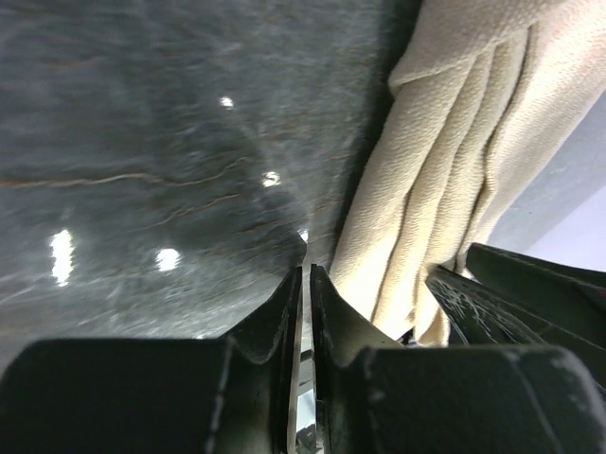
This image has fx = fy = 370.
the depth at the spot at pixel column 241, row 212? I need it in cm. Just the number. 10.0
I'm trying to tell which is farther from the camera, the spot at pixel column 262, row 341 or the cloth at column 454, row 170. cloth at column 454, row 170
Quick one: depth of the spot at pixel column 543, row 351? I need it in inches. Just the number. 1.3
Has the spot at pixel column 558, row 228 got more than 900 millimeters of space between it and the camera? No
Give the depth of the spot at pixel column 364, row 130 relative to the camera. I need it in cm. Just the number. 10.3
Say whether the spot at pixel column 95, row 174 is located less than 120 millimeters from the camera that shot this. Yes
